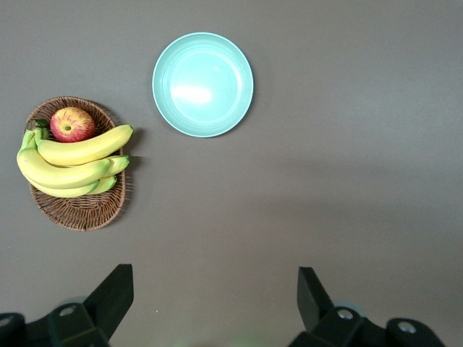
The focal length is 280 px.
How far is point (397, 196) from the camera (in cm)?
60.8
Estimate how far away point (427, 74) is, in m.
0.559
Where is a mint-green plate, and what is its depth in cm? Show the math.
Position in the image: (203, 82)
Edges: (202, 32), (202, 136)
Apparent size = 136 - 32 = 104 px
Physical size ≈ 19.7 cm
Distance from the camera = focal length · physical size / apparent size = 280 · 19.7 / 104 = 53.0 cm
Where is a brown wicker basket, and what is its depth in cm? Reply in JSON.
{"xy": [87, 212], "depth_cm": 60.9}
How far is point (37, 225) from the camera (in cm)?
63.2
